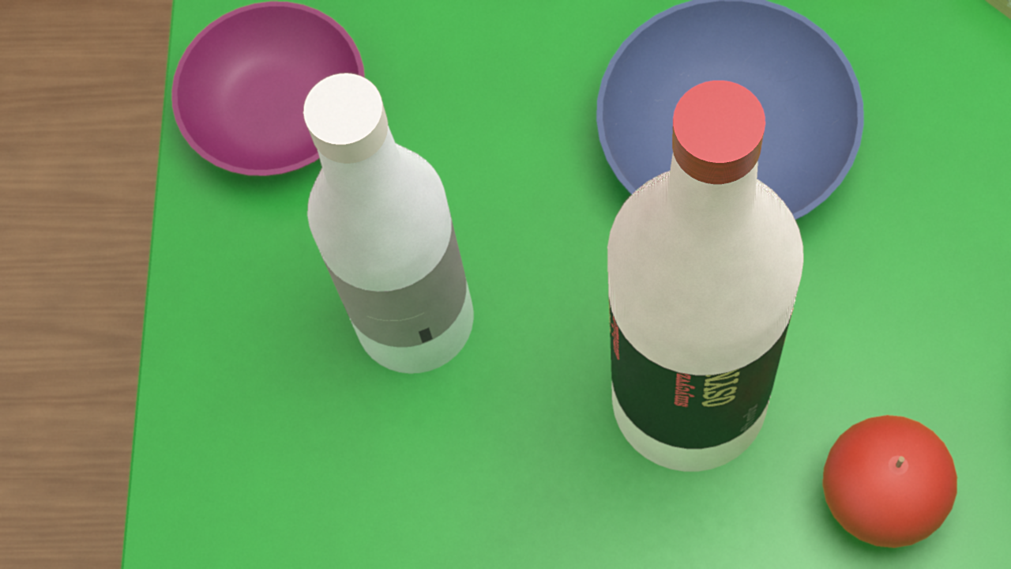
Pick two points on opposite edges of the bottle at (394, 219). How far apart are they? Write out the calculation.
Actual size ~ 5.8 cm
Opposite edges: (315, 240), (447, 206)
Size in the image = sqrt((447 - 315)**2 + (240 - 206)**2) = 136 px
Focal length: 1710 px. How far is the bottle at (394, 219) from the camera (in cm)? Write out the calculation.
Depth = focal length * actual size / size in the image = 1710 * 5.8 / 136 = 72.9 cm
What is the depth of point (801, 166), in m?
0.87
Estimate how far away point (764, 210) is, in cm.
62.8
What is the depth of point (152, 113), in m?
1.91
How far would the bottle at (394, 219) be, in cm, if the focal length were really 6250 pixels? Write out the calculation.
Depth = focal length * actual size / size in the image = 6250 * 5.8 / 136 = 266.5 cm
